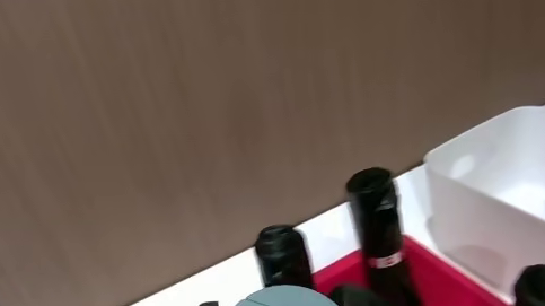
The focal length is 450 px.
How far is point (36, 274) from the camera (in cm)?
46.1
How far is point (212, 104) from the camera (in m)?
0.487
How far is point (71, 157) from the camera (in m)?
0.437
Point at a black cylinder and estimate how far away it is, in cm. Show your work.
Pixel: (281, 253)
Edges: (258, 263), (307, 254)
Size in pixels = sqrt((307 - 258)^2 + (263 - 254)^2) = 50 px
Physical size: about 3.9 cm
Distance = focal length * physical size / size in pixels = 450 * 3.9 / 50 = 35.1 cm
